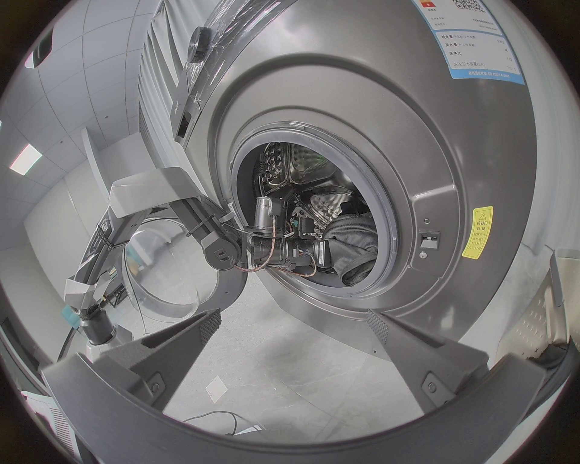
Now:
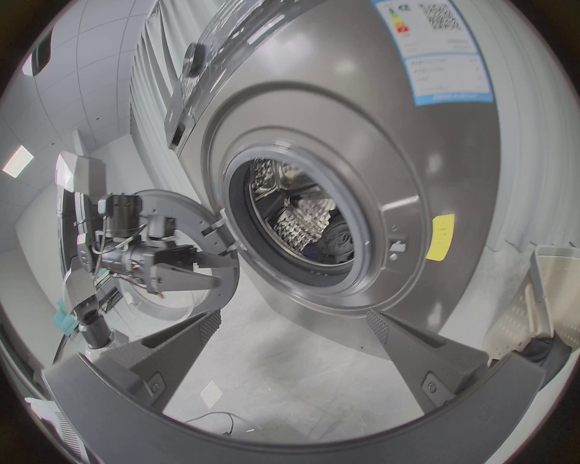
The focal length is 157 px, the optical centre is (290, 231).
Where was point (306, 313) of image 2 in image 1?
[316, 313]
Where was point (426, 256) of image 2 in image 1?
[462, 254]
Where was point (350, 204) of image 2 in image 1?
[376, 193]
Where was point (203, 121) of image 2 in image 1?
[209, 108]
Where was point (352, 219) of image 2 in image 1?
[378, 210]
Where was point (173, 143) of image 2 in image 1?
[179, 135]
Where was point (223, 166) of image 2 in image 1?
[231, 154]
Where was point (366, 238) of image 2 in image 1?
[393, 232]
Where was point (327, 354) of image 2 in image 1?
[337, 356]
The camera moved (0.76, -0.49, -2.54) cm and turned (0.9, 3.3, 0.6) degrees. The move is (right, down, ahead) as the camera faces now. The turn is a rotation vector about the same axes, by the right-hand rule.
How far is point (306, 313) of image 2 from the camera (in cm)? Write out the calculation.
Match in image 1: (316, 313)
Lens distortion: too large to triangulate
Estimated depth ≈ 44.6 cm
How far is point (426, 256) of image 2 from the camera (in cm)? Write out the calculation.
Match in image 1: (462, 254)
Lens distortion: too large to triangulate
Estimated depth ≈ 14.1 cm
